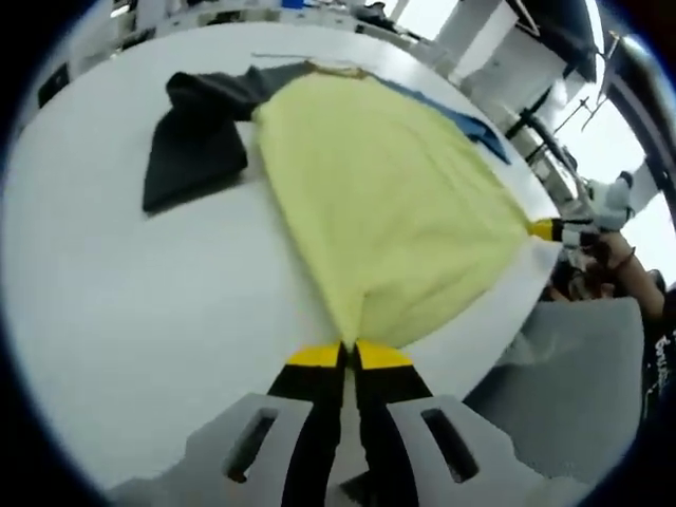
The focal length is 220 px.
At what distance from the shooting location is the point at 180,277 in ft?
0.35

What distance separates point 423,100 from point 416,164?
0.25m

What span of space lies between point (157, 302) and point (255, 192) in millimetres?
101

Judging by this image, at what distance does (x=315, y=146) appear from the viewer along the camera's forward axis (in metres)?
0.18

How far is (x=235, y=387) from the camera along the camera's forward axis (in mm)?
93

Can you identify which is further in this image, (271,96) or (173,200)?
(271,96)

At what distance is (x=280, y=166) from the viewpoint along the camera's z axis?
0.16m

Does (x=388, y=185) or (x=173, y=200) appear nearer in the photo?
(x=173, y=200)

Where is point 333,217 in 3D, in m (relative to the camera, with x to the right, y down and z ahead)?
(-0.009, -0.023, 0.159)

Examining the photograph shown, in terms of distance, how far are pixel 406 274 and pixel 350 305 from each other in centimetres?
4.9

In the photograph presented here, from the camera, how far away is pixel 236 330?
0.11 metres

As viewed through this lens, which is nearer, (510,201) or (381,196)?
(381,196)

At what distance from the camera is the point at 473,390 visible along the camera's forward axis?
5.20 inches

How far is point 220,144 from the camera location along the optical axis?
150 mm

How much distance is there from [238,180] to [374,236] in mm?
111

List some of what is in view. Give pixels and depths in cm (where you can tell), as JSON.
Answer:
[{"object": "white table", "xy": [127, 317]}, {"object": "yellow garment", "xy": [380, 202], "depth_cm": 17.7}, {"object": "dark grey sleeve", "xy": [194, 136], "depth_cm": 14.7}]

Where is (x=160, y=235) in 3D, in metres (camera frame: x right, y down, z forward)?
(-0.124, -0.009, 0.111)

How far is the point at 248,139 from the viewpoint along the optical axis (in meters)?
0.17
